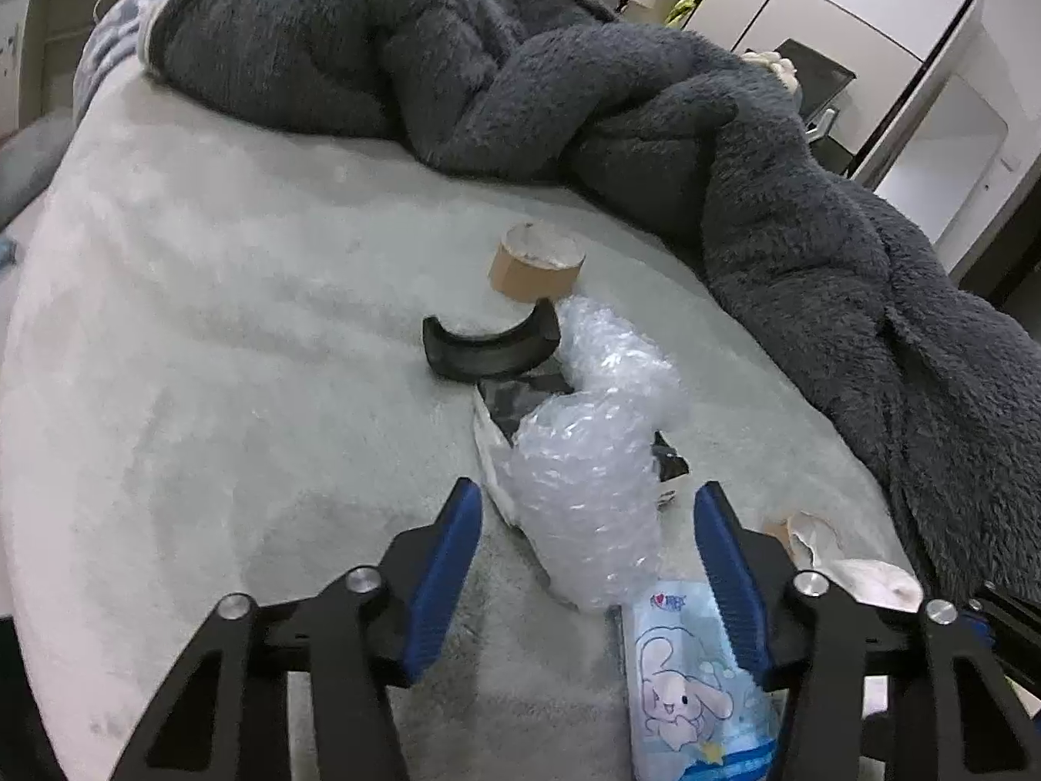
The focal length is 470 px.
the brown tape roll real width (mm):
44
the blue-and-white wipes packet range from camera (mm):
112
straight-line distance the heaped grey fleece blanket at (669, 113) to the brown tape roll at (535, 261) (mm):
162
